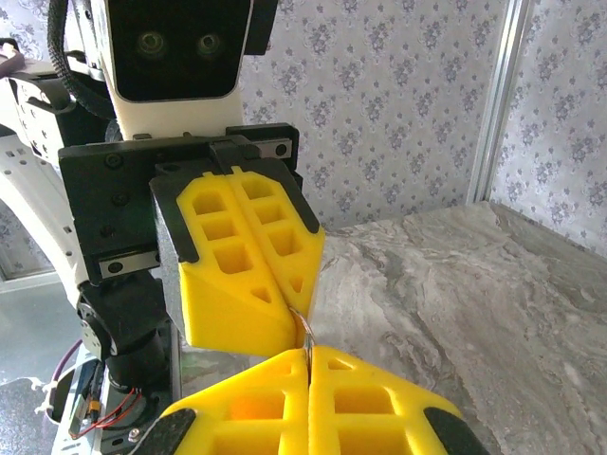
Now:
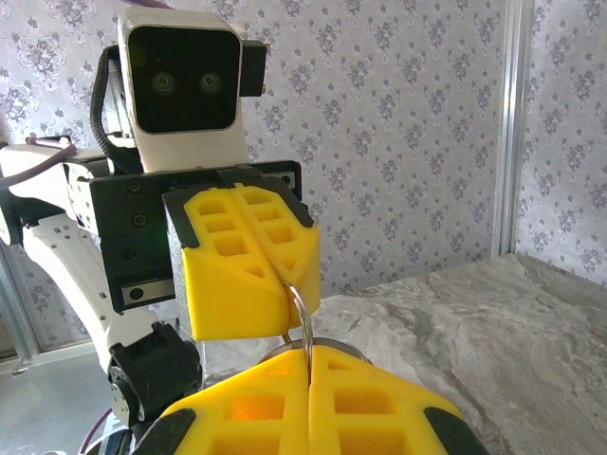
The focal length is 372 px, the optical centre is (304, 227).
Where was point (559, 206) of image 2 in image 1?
[538, 157]
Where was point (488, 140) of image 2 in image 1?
[479, 82]
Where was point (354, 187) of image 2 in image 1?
[337, 123]
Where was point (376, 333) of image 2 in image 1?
[348, 273]
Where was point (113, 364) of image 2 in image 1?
[82, 301]
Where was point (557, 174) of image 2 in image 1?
[542, 124]
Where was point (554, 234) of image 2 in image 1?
[529, 185]
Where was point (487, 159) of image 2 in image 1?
[476, 103]
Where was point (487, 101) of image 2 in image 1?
[485, 39]
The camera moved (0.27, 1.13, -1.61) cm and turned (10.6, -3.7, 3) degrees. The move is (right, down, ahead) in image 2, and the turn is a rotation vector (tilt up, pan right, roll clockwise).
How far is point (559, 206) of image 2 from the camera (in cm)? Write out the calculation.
In image 1: (538, 157)
Lens distortion: small
Corrected for the turn = (538, 157) rotated by (-10.6, 3.7, -3) degrees = (565, 212)
Disparity in x = 565 - 559 = 6 px, too small to triangulate
Depth ≈ 75.9 cm
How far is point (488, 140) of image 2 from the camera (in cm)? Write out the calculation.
In image 1: (479, 82)
Lens distortion: small
Corrected for the turn = (479, 82) rotated by (-10.6, 3.7, -3) degrees = (493, 144)
Disparity in x = 493 - 488 = 5 px, too small to triangulate
Depth ≈ 82.6 cm
